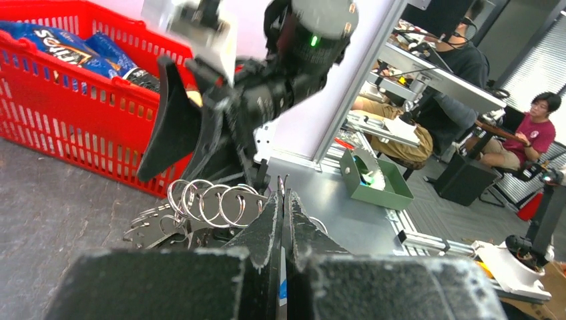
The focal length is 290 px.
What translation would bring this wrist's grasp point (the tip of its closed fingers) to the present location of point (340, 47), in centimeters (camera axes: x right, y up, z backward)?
(4.5, 11.0, -8.4)

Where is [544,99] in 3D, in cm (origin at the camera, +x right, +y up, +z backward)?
(260.5, 62.0, -289.7)

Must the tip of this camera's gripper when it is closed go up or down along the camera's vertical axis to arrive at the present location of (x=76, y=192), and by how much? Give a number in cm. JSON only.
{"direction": "down", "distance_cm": 4.1}

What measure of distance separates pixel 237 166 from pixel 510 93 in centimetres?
509.7

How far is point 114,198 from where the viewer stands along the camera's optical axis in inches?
21.98

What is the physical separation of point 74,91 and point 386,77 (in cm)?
82.1

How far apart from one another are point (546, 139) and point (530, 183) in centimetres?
68.1

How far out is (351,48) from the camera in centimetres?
76.9

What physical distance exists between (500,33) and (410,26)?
14.842 feet

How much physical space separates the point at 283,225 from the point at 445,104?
4.991 ft

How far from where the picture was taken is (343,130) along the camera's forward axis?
4.036ft

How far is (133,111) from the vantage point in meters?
0.479

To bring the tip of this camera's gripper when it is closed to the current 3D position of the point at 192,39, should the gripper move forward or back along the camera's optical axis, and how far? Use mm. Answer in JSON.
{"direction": "forward", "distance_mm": 46}

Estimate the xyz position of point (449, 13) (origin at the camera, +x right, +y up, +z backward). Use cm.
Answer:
(45.7, 41.6, -80.6)

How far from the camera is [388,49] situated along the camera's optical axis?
2.925 feet

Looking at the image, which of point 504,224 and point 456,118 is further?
point 504,224

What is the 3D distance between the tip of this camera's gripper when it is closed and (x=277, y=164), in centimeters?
72.2

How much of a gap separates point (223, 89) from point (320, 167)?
2.458ft

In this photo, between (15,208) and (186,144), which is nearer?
(186,144)

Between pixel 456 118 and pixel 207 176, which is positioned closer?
pixel 207 176

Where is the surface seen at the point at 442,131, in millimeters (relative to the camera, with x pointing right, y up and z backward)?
(826, 159, -1533)

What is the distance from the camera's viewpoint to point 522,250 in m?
0.754

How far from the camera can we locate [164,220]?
0.522 feet

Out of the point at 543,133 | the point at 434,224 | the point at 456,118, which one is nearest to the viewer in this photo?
the point at 456,118

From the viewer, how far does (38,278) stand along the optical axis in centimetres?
40.4

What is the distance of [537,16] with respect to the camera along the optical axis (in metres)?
3.849

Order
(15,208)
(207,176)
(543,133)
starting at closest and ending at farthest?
(207,176)
(15,208)
(543,133)
